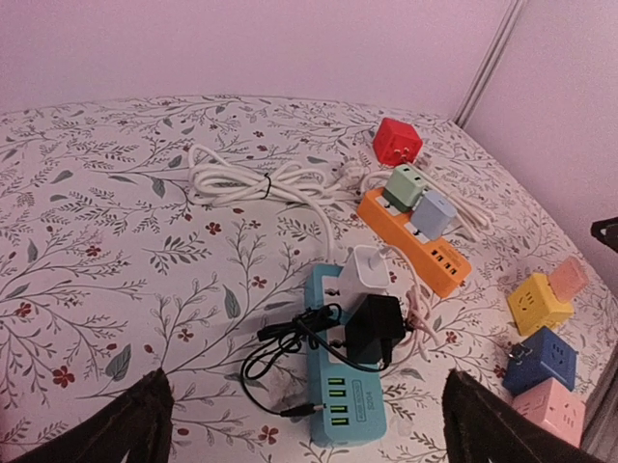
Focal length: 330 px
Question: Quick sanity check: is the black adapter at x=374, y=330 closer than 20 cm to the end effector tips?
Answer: yes

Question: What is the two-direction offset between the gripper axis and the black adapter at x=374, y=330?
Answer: right by 4.4 cm and down by 6.4 cm

